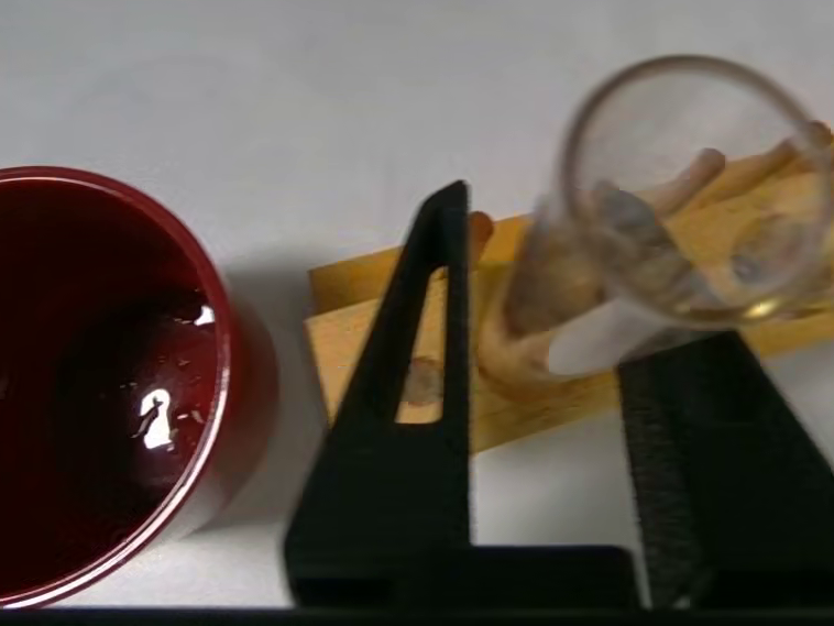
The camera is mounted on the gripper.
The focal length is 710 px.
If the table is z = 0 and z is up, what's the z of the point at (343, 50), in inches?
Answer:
0.0
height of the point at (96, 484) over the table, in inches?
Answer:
0.6
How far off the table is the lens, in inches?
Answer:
9.2
